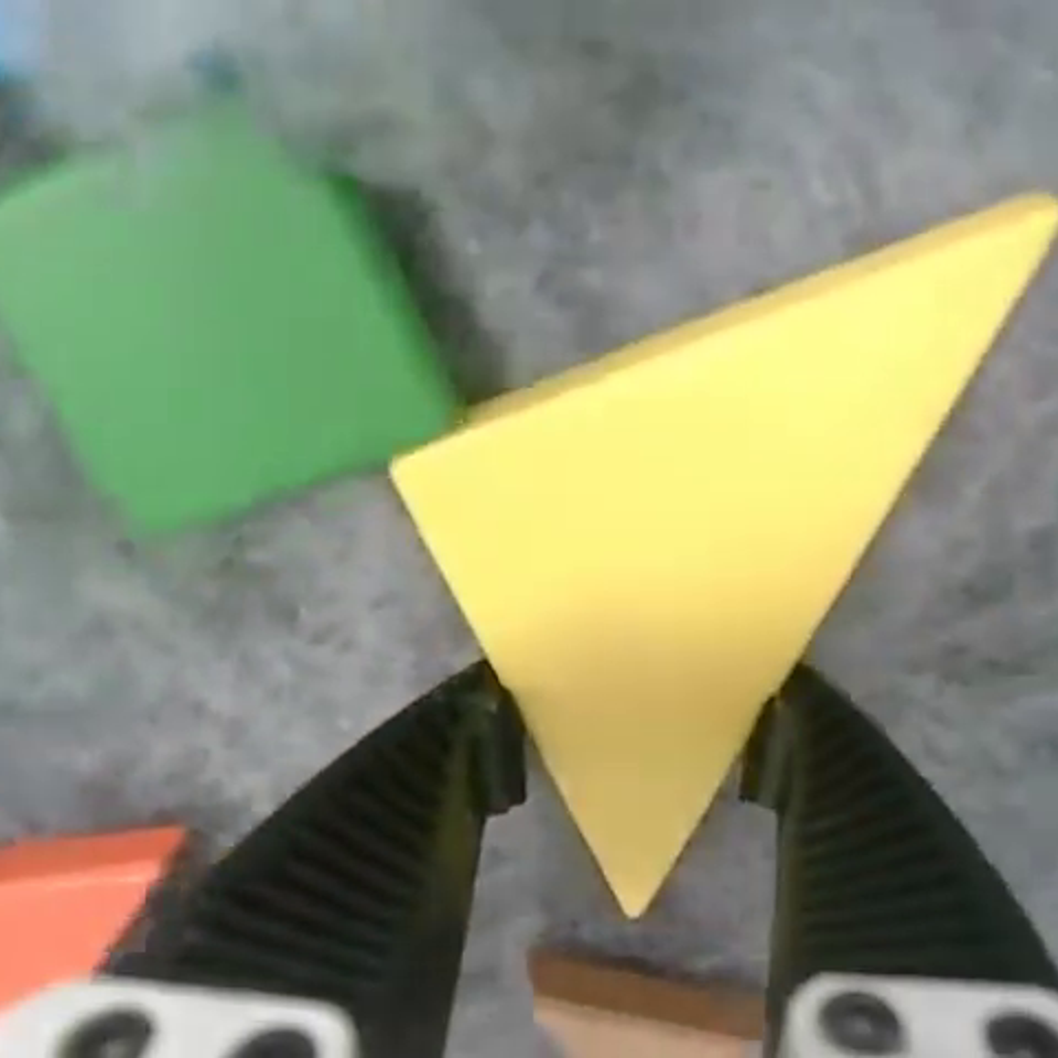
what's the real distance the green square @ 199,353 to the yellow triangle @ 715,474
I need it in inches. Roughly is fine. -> ~2 inches
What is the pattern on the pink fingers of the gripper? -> The fingers are black, not pink, and have ridges.
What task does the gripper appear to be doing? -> It seems to be picking up or placing a coloured shape block.
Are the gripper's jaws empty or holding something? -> The jaws are holding a block between their tips.
